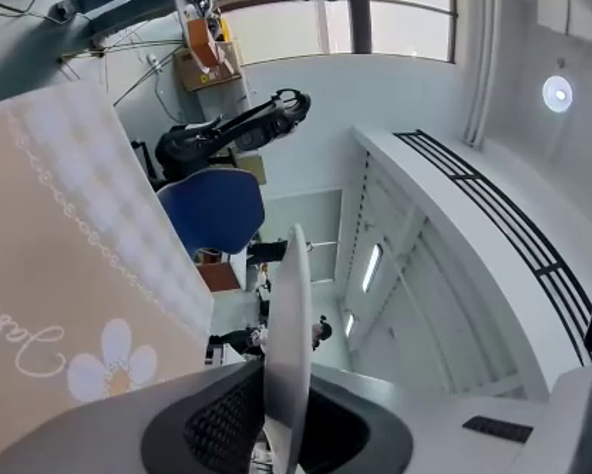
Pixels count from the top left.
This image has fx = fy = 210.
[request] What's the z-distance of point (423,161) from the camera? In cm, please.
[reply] 240.7 cm
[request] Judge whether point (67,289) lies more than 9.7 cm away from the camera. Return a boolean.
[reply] true
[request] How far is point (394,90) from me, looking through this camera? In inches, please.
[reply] 118.2 in
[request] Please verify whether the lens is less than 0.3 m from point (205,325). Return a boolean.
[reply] false
